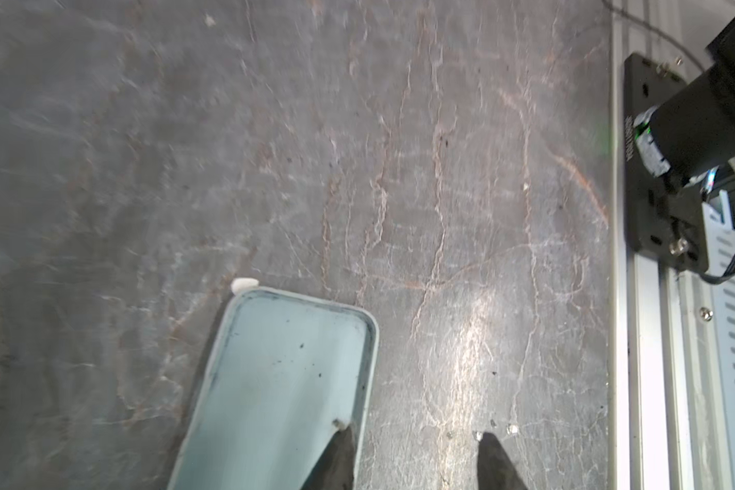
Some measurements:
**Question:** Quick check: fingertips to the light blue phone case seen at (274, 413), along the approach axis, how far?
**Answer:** 5.2 cm

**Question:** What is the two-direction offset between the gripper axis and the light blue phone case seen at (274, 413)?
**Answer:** 6.6 cm to the left / 5.1 cm down

